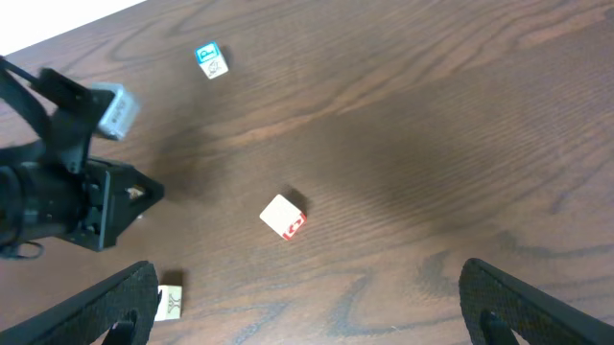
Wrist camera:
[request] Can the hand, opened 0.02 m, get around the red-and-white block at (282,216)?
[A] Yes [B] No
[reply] B
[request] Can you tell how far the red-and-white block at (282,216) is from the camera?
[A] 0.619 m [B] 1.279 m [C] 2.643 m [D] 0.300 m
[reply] D
